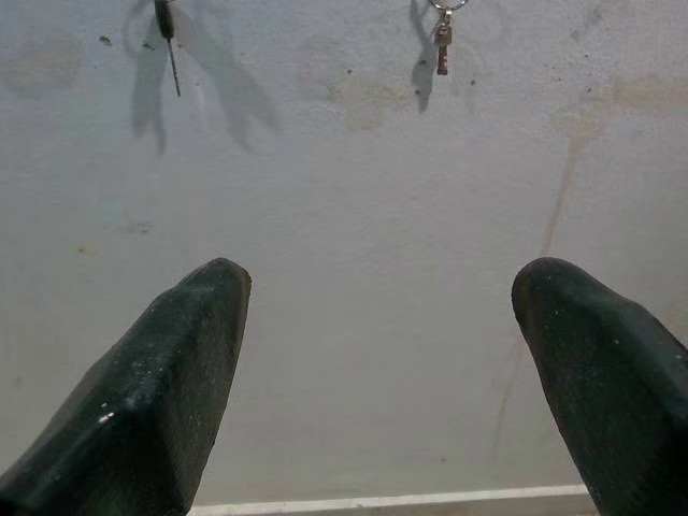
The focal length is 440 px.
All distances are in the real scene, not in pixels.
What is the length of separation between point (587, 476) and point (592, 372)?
0.019 metres

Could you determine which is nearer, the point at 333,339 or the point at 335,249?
the point at 335,249

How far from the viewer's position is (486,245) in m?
0.511

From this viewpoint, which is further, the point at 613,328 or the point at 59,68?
the point at 59,68

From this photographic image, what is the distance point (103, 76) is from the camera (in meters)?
0.385

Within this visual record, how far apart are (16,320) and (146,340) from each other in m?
0.591

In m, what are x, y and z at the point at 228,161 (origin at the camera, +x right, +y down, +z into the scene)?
(-0.112, -0.088, 0.434)

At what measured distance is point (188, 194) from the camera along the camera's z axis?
45.0cm

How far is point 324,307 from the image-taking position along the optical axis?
54.6cm

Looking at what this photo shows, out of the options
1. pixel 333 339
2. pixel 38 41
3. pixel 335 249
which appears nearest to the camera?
pixel 38 41

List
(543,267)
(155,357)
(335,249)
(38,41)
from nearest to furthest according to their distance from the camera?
(155,357) < (543,267) < (38,41) < (335,249)

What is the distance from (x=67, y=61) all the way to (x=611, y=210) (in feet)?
1.892

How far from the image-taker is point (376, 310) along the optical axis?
55.3 centimetres

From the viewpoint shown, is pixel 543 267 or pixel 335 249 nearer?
pixel 543 267

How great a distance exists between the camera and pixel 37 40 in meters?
0.367

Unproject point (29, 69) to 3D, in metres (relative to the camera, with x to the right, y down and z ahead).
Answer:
(-0.270, -0.157, 0.378)

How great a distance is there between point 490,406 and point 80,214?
621 millimetres

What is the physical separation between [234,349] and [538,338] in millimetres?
64

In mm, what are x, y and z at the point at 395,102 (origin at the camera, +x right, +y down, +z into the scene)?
(53, -142, 415)

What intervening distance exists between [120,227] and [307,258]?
204mm

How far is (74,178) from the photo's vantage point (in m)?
0.433

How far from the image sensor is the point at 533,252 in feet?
1.709

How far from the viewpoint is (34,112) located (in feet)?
1.303
